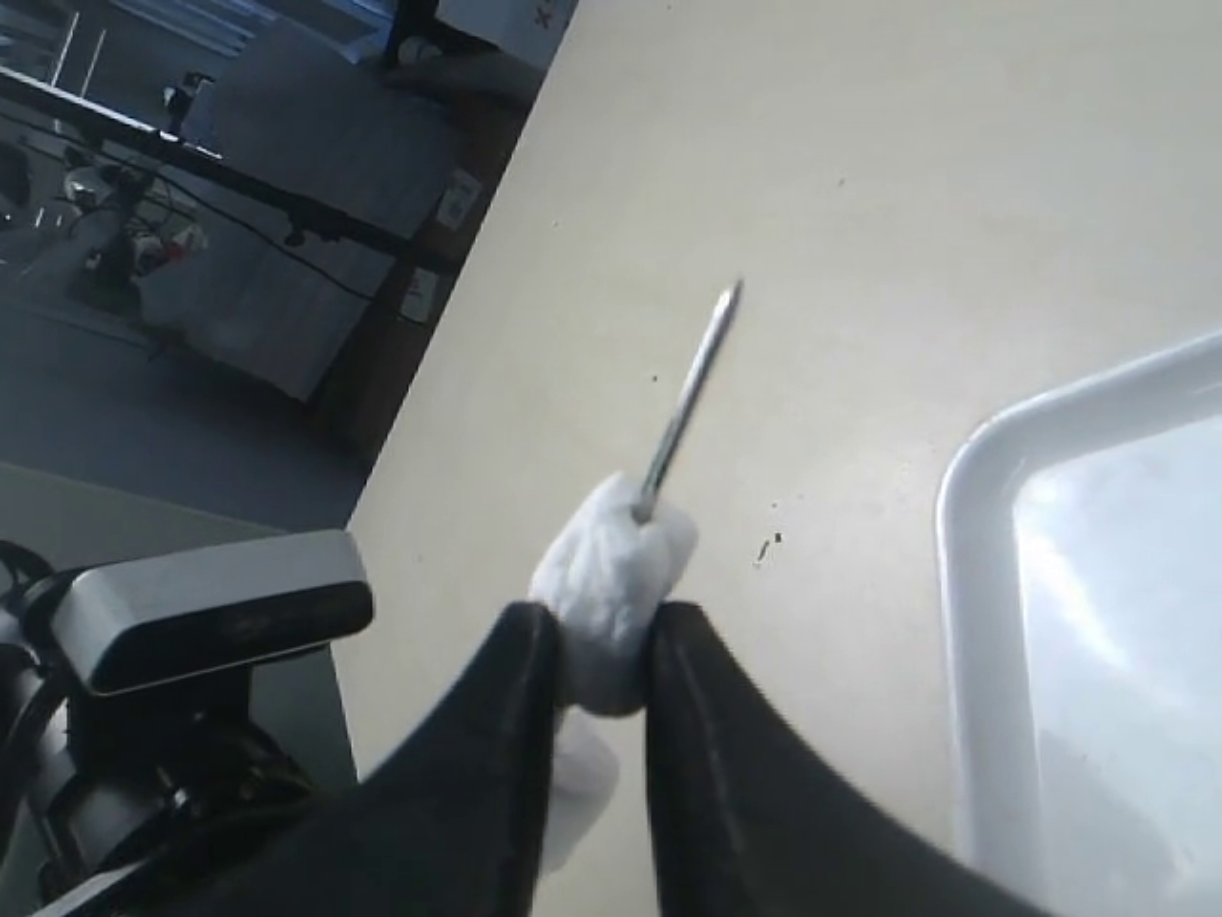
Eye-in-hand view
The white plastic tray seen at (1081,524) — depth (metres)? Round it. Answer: Roughly 0.24 metres
